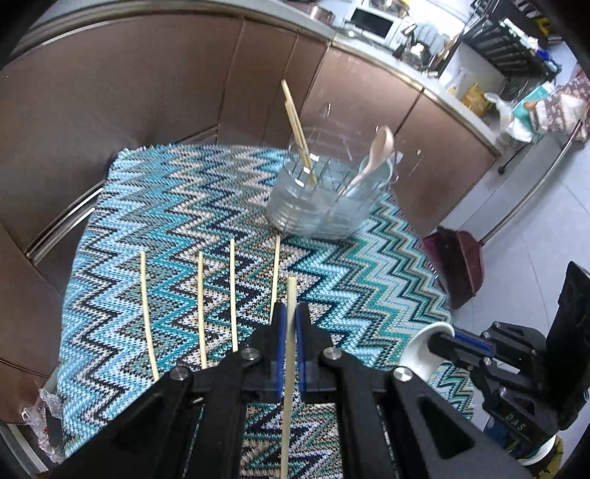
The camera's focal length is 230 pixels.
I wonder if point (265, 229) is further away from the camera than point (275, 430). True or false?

True.

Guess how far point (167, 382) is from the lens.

~5.8 cm.

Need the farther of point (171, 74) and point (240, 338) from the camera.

Point (171, 74).

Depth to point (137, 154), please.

~32.2 cm.

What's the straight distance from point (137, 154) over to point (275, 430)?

~46.2 cm.

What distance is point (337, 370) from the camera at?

~7.1 cm.

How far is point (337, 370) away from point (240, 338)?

~17.2 cm.

